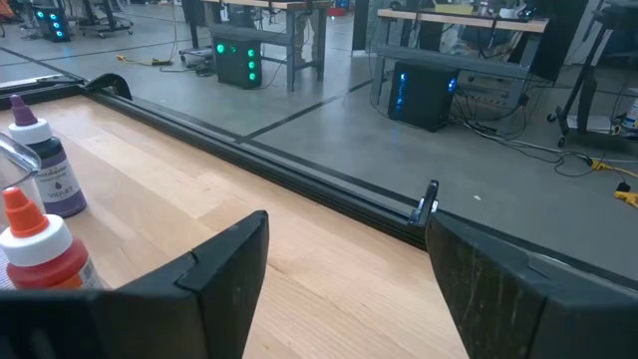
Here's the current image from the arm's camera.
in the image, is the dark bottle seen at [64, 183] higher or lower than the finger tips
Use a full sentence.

In the image, the dark bottle seen at [64, 183] appears higher than the finger tips.

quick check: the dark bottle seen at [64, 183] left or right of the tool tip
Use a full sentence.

Compared with the jaws, the dark bottle seen at [64, 183] is off to the left.

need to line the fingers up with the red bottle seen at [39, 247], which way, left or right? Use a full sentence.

To bring the tool in line with the red bottle seen at [39, 247], nudge it left.

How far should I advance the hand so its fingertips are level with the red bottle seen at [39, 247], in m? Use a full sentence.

The along-axis distance from the fingertips to the red bottle seen at [39, 247] works out to 0.046 m.

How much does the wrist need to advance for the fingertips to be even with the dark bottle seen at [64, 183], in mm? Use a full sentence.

The remaining forward travel before the fingers are even with the dark bottle seen at [64, 183] is 190 mm.

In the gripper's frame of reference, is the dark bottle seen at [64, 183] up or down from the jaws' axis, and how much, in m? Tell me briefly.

Shift 0.059 m down.

